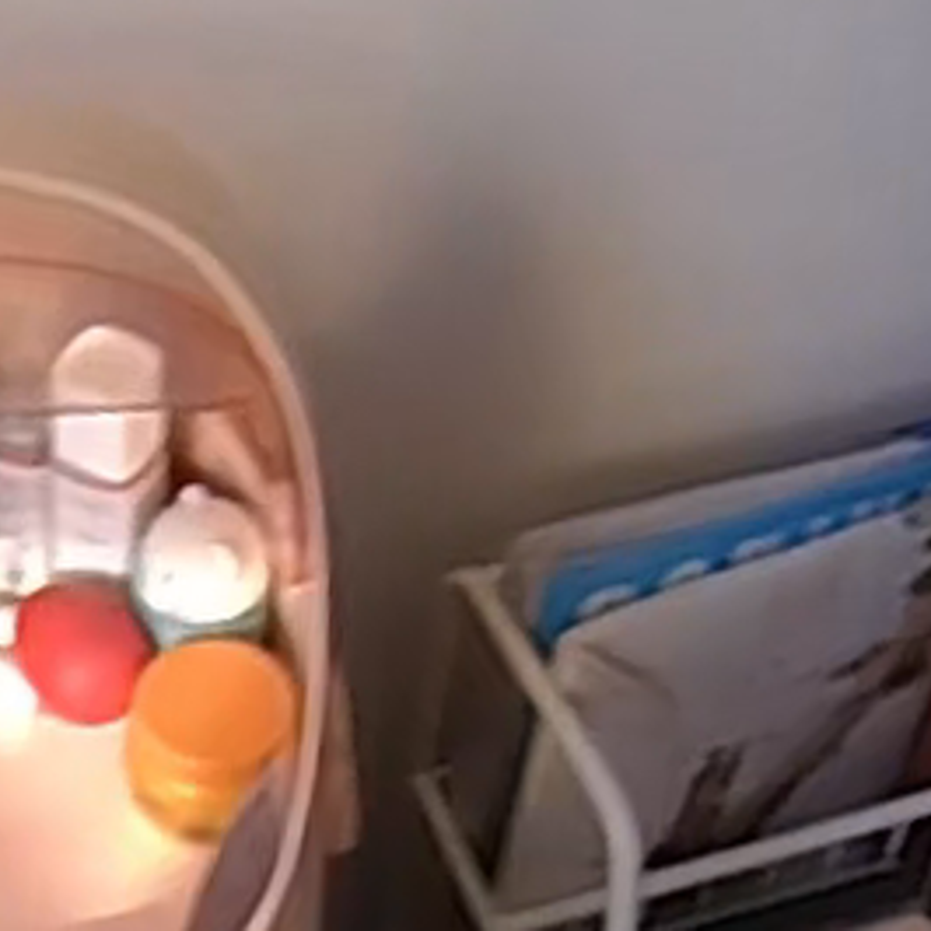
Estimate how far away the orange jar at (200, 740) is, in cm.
67.4
